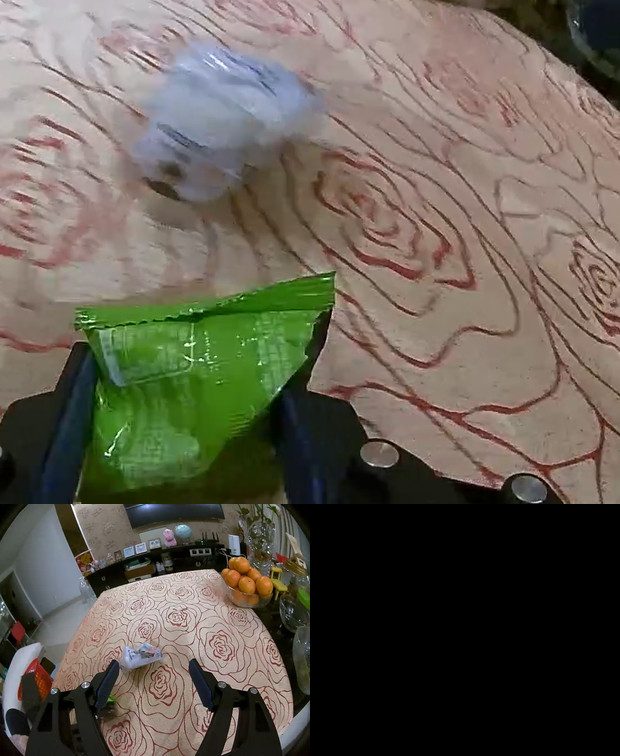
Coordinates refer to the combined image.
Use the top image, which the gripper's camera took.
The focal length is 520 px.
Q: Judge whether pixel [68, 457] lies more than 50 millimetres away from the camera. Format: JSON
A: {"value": true}
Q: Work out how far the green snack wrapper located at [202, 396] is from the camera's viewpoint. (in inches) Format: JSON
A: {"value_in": 4.1}
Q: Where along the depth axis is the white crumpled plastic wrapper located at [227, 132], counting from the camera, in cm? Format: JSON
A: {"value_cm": 16.5}
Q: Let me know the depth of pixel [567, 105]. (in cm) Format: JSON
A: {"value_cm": 34.1}
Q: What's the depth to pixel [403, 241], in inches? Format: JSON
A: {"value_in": 8.1}
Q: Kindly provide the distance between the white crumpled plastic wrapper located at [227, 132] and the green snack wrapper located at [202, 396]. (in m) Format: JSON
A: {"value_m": 0.092}
